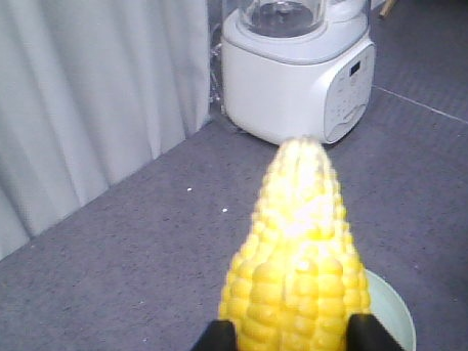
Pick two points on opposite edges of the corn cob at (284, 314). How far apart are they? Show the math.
Physical size ≈ 3.1 cm
Edges: (219, 314), (350, 314)
Apparent size = 350 - 219 = 131 px
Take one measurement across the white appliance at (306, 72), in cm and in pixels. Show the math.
Physical size ≈ 23.4 cm
Edges: (222, 72), (373, 72)
Apparent size = 373 - 222 = 151 px
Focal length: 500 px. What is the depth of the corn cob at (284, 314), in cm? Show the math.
Depth = focal length · physical size / apparent size = 500 · 3.1 / 131 = 11.8 cm
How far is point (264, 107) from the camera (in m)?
0.750
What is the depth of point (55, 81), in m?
0.581
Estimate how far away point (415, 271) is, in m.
0.649
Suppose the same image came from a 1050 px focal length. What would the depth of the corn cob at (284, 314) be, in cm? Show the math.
Depth = focal length · physical size / apparent size = 1050 · 3.1 / 131 = 24.8 cm
